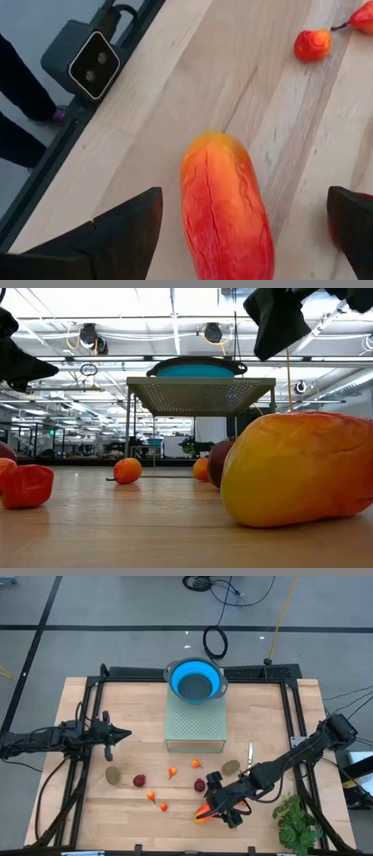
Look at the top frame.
> Give the straight-line distance between the mango at pixel (225,217) and the tool tip.
(A) 56 millimetres
(B) 38 millimetres
(A)
